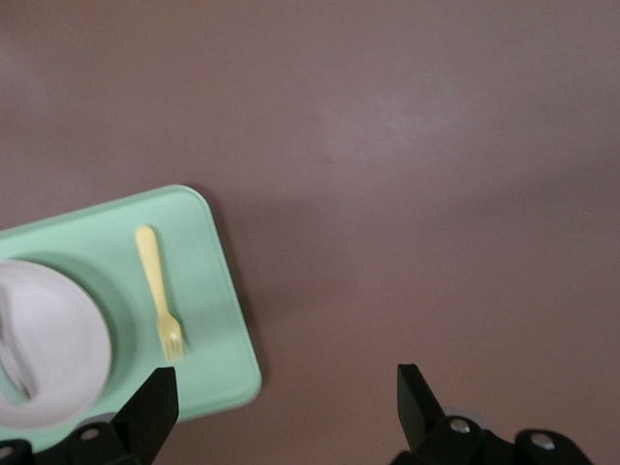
(1) Compared with the spot at pixel <529, 299>, is the spot at pixel <77, 33> farther from the camera?
A. Yes B. No
Solution: B.
(2) What is the distance between the camera and the plate at pixel <53, 339>?
A. 12.8 cm B. 23.3 cm C. 42.6 cm D. 7.0 cm
Solution: C.
(3) How far is the spot at pixel <142, 345> from me, looking through this camera?
A. 27.8 cm B. 17.9 cm C. 43.2 cm D. 67.2 cm
Solution: C.
(4) Find out if the spot at pixel <86, 112> is farther than 75 cm from the camera
A. Yes B. No
Solution: B.
